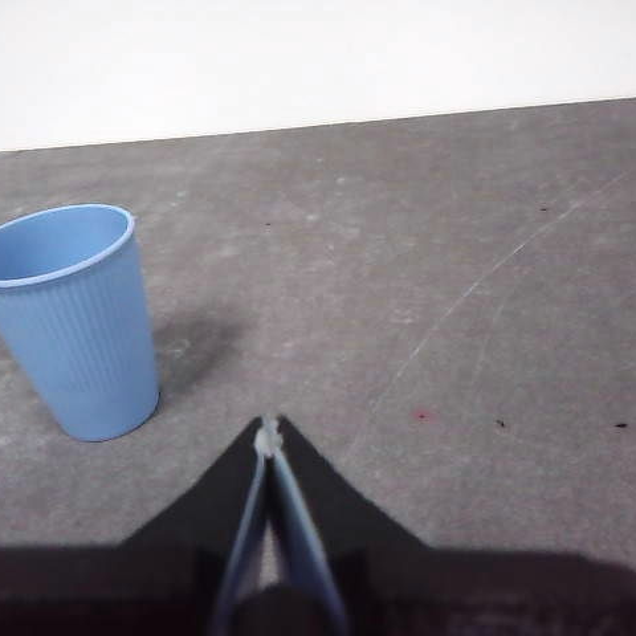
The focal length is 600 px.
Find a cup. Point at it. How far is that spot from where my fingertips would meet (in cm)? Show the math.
Where the fingertips would meet: at (269, 431), depth ≈ 13.4 cm
Cup: at (54, 274), depth ≈ 25.2 cm
Forward = object depth - fingertip depth = 25.2 - 13.4 = 11.8 cm
Right of the fingertips ≈ -9.1 cm
Down from the fingertips ≈ -4.3 cm
Total distance = sqrt(forward^2 + right^2 + down^2) = sqrt(11.8^2 + (-9.1)^2 + (-4.3)^2) = 15.5 cm
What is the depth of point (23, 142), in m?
0.859
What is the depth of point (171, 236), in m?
0.535
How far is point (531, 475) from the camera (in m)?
0.265
